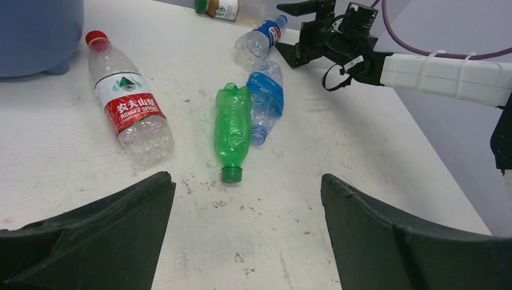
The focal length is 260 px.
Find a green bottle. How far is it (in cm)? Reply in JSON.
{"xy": [233, 101], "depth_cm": 41.6}
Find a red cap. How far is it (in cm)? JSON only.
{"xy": [96, 34], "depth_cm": 39.7}
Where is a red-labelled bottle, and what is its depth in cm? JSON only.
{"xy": [134, 113], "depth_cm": 34.4}
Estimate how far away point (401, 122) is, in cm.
71.3
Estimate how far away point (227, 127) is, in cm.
40.0
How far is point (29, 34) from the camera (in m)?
0.303
